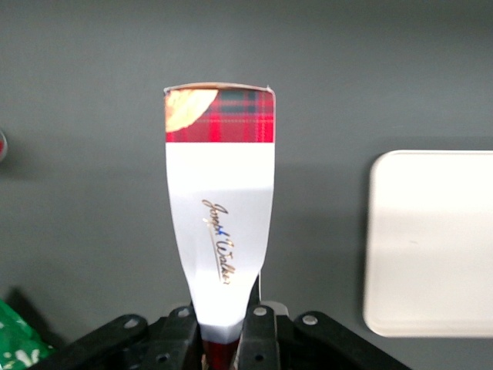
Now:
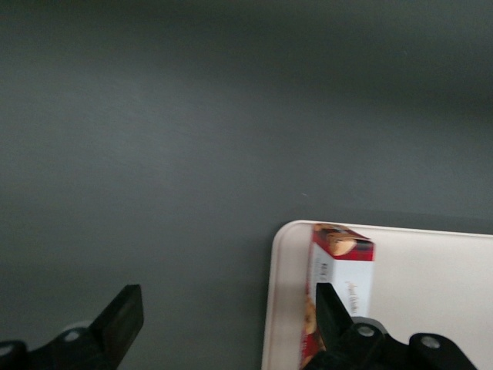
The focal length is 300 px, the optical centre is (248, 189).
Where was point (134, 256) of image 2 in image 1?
[290, 187]
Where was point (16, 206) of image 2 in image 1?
hidden
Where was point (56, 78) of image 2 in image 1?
[213, 23]
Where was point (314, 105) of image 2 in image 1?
[456, 33]
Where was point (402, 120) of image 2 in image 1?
out of view
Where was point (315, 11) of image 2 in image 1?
out of view
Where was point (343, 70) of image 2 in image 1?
out of view
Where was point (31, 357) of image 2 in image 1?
on the gripper
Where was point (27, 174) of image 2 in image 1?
hidden
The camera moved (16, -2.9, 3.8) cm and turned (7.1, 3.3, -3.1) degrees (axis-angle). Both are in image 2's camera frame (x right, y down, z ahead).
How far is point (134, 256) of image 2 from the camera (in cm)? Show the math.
In image 1: (290, 187)
Lens distortion: small
With the camera's turn undone = (290, 187) rotated by (-7.1, -3.3, 3.1) degrees = (272, 226)
Shift in x = 272 - 134 = 138 px
Pixels from centre = 272 - 248 = 24 px
Depth = (focal length * move right - pixels from centre * move ahead) / shift = (300 * 16 - 24 * 3.8) / 138 = (4800 - 91.2) / 138 = 4708.8 / 138 = 34.1 cm
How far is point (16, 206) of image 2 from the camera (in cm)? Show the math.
In image 1: hidden, so can't triangulate
Estimated depth ≈ 32.1 cm
